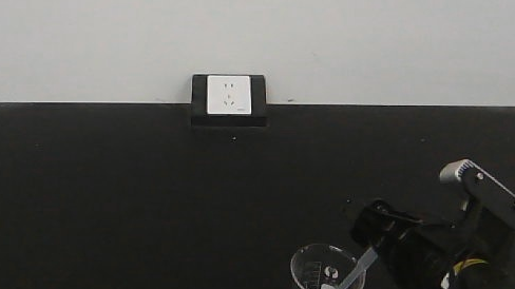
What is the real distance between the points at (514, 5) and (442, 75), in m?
0.183
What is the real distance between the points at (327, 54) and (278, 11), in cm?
13.5
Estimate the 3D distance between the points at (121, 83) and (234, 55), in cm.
23.9
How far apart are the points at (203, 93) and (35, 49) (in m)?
0.346
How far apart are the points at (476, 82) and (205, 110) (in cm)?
55.7
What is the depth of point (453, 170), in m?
0.433
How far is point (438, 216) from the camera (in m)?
0.455
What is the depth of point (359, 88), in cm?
106.3
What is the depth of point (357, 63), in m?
1.038
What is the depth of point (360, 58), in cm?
103.4
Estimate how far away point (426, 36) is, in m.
1.024
